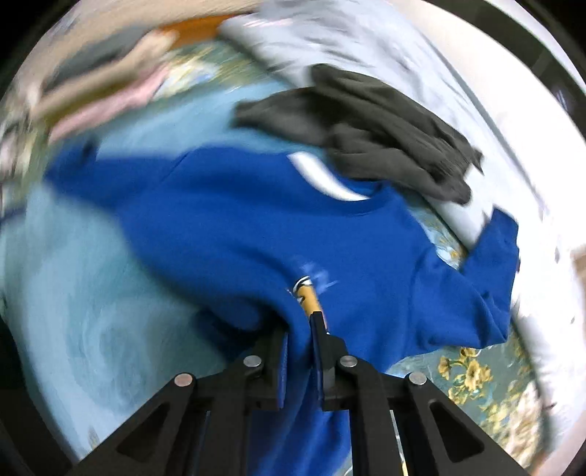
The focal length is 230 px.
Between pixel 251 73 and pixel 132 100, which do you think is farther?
pixel 251 73

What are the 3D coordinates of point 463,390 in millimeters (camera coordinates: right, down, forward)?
(250, 203, 223)

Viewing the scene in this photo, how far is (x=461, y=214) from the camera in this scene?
31.4 cm

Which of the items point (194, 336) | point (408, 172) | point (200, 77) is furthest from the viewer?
point (200, 77)

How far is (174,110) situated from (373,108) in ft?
1.318

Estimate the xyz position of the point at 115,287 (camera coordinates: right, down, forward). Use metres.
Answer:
(-0.227, 0.039, 0.214)

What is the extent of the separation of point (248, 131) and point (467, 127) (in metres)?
0.625

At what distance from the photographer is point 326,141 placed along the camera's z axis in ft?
1.034

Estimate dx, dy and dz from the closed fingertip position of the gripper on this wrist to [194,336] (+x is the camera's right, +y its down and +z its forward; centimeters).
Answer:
(-10.8, 4.8, 7.9)

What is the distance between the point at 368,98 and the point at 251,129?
0.212 m

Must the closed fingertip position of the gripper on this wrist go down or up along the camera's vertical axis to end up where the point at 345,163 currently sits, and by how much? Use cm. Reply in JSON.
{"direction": "up", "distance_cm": 16.1}

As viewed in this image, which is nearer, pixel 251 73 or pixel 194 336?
pixel 194 336

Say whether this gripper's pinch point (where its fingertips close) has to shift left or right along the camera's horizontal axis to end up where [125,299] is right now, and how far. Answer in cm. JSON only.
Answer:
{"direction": "left", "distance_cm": 20.8}

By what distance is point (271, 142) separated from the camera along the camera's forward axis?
0.351 metres

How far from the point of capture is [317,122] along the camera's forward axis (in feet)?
1.074

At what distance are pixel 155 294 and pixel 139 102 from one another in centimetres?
45.5

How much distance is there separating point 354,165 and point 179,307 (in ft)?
0.912

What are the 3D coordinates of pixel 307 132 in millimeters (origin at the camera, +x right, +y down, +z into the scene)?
(17, -196, 321)

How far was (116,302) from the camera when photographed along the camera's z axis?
8.16 inches

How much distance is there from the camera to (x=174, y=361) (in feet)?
0.646

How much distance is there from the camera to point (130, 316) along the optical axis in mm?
206

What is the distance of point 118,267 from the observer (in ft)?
0.735

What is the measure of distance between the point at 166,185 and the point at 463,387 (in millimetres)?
486

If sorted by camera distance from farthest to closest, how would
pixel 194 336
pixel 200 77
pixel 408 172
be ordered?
1. pixel 200 77
2. pixel 408 172
3. pixel 194 336

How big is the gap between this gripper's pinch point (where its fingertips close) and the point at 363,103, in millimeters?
325

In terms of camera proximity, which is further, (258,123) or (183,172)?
(258,123)

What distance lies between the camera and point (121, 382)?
17.2 cm
